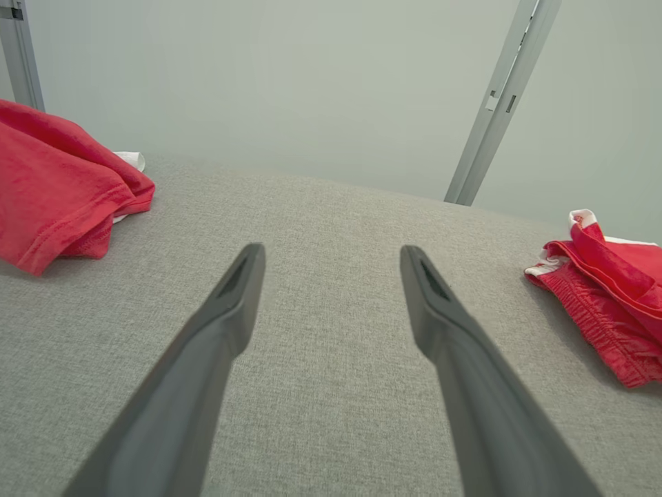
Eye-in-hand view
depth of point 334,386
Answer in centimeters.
21.2

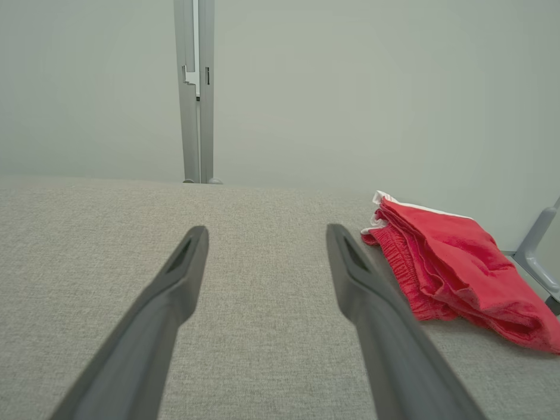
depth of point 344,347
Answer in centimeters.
22.6

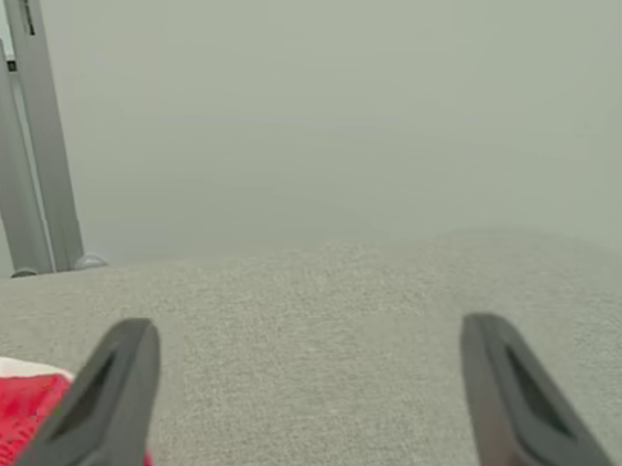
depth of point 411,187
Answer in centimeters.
82.5

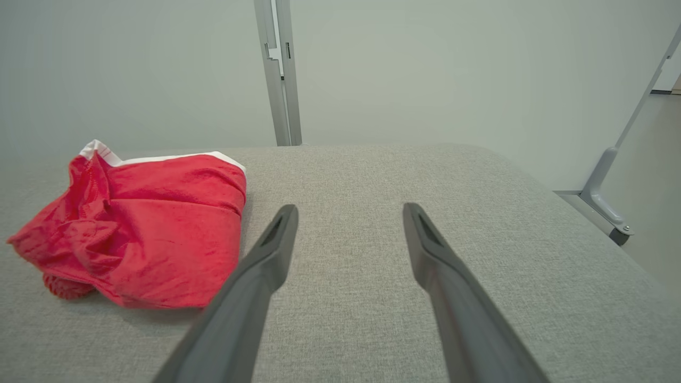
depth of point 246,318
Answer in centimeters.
6.4

